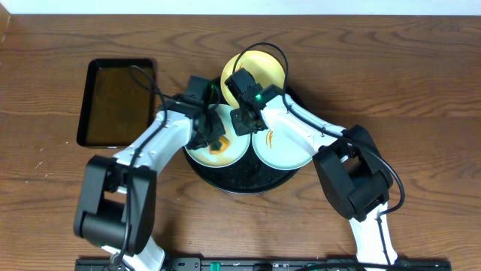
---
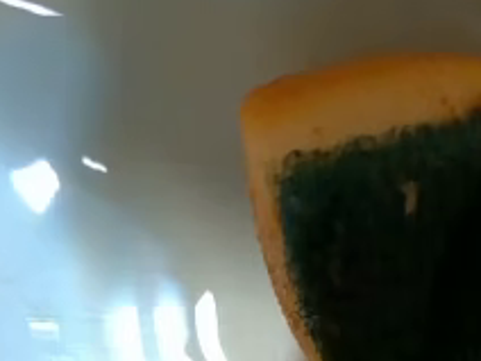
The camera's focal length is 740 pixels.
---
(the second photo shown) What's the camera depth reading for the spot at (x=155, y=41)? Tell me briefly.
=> Roughly 0.101 m from the viewpoint.
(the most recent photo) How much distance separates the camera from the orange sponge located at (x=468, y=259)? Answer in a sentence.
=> That's 0.076 m.
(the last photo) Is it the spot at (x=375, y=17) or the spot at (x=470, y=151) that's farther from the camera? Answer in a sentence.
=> The more distant is the spot at (x=375, y=17).
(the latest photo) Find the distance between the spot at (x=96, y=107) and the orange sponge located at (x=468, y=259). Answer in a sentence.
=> That's roughly 0.054 m.
